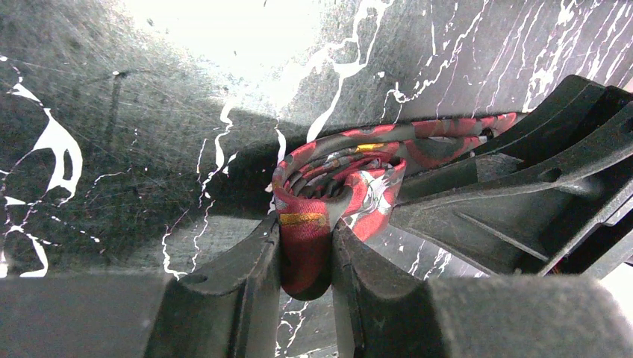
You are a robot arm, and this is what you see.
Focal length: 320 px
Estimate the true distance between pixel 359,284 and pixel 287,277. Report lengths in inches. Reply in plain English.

Close to 2.4 in.

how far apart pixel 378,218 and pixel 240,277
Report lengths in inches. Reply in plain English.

About 4.3 in, straight-line.

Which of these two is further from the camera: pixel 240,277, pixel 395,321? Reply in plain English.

The farther one is pixel 240,277.

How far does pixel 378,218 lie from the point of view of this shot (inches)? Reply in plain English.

6.8 in from the camera.

